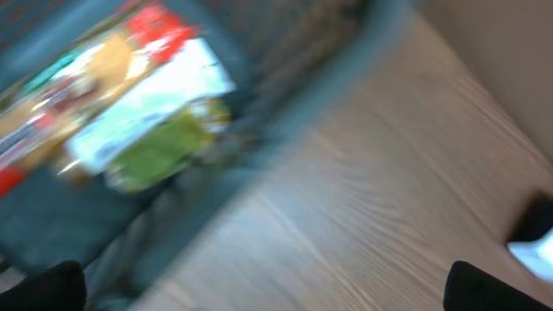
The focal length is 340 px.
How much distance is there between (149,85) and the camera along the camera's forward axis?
380mm

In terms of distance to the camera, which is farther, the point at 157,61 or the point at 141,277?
the point at 157,61

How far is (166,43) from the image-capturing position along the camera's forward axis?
389 mm

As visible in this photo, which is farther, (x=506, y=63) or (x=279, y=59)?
(x=506, y=63)

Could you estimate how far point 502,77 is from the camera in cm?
55.0

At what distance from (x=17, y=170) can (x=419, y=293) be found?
544 mm

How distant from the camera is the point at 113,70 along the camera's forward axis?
1.219 feet

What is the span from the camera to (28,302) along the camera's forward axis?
0.069 metres

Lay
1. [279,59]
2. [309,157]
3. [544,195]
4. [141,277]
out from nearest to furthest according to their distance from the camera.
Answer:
[141,277], [279,59], [309,157], [544,195]

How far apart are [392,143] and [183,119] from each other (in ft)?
1.023

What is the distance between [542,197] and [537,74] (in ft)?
0.679

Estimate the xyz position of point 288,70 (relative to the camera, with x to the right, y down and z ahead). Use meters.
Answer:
(0.011, -0.086, 0.347)

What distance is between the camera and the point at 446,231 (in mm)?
532

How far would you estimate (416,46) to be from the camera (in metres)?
0.544

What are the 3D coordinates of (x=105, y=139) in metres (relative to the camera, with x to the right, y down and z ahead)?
(-0.181, -0.017, 0.354)

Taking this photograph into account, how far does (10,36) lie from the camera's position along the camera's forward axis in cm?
34.0

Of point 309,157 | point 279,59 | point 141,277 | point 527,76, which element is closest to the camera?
point 141,277

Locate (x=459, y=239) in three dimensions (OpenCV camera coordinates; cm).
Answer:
(28.2, 13.0, 53.7)

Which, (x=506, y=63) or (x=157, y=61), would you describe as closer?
(x=157, y=61)

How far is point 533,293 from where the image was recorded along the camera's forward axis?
1.856 feet

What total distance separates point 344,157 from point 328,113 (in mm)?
68

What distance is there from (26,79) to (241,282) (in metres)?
0.344

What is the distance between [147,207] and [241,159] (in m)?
0.250
